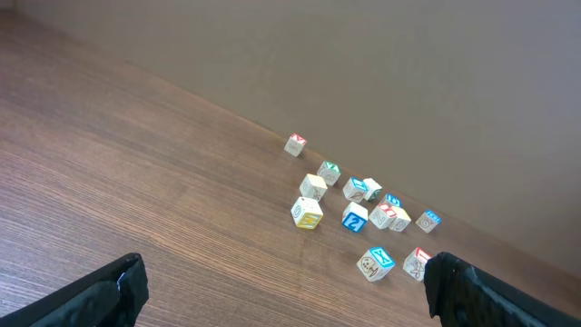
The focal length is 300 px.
Jaw opening for the blue-faced cube at [376, 262] (meters)?
0.042 meters
The blue-faced cube at [376, 262] is how far from the camera (meters)?
0.373 meters
